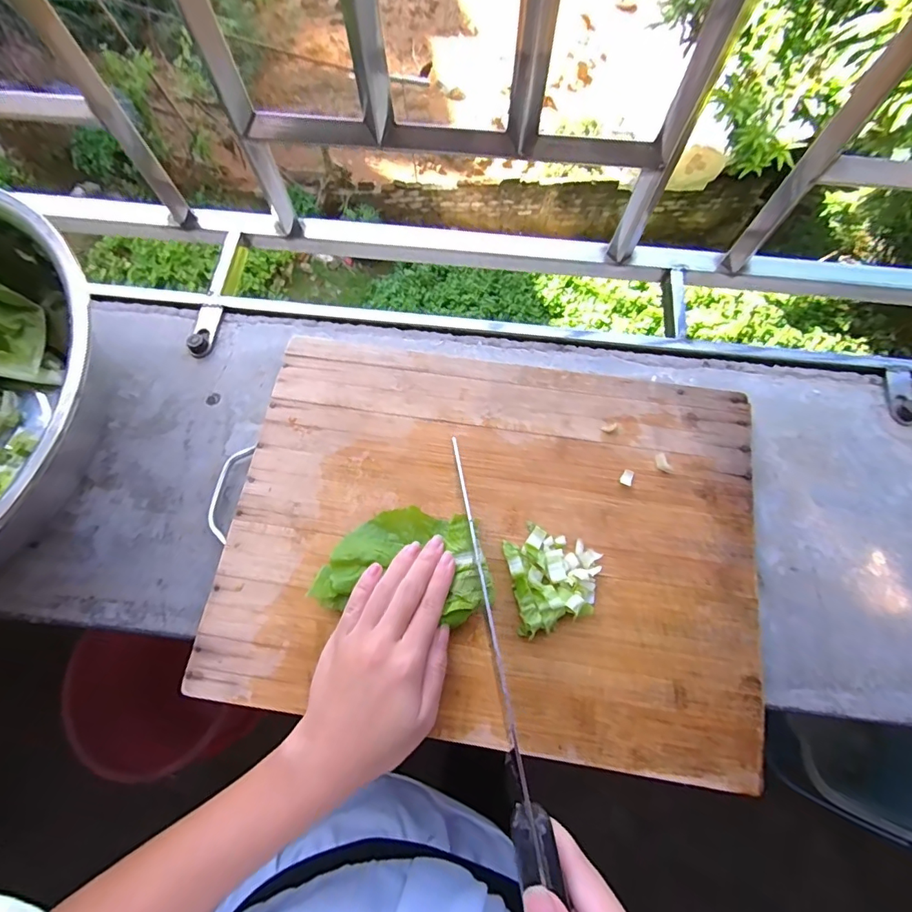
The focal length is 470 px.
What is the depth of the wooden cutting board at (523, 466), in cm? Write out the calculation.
Endpoints: (202, 609), (765, 706)
Actual span ≈ 41.6 cm
Span in pixels = √((765 - 202)² + (706 - 609)²) = 571 px
Distance = focal length × actual span / span in pixels = 470 × 41.6 / 571 = 34.2 cm
